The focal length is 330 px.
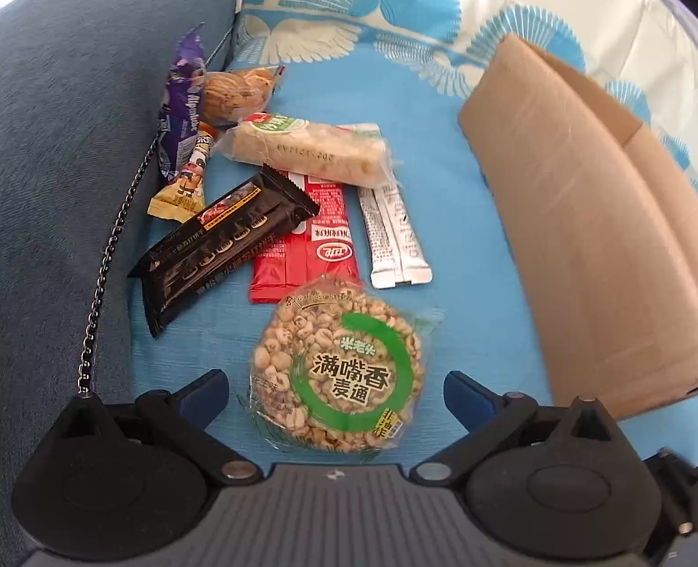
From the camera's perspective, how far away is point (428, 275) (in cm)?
21.0

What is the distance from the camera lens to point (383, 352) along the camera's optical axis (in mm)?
130

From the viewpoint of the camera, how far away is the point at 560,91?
18.6 centimetres

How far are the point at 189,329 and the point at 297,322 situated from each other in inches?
2.93

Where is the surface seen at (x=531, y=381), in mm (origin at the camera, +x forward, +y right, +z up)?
(199, 128, -67)

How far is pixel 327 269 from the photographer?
0.635 ft

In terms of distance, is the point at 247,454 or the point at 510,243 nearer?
the point at 247,454

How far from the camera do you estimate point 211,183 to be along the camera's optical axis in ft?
0.722

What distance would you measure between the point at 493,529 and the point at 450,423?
139 millimetres

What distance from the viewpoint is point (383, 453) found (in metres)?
0.155

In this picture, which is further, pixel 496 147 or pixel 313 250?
pixel 496 147

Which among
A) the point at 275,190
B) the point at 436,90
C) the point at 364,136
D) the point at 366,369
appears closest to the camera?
the point at 366,369

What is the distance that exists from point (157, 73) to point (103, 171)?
0.086 m

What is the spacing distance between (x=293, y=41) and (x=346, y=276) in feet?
1.268

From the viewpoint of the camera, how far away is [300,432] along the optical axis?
0.380 ft

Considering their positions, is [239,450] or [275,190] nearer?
[239,450]

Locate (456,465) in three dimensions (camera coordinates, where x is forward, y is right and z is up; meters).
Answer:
(0.063, 0.024, -0.040)

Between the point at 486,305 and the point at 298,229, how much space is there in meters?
0.138

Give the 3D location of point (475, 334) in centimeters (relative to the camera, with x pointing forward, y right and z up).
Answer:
(20.5, 8.3, -3.3)

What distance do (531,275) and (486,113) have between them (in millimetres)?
178

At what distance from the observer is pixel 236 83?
215mm

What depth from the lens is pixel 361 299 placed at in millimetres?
143

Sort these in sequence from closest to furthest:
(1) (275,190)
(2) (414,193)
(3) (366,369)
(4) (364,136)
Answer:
(3) (366,369)
(1) (275,190)
(4) (364,136)
(2) (414,193)
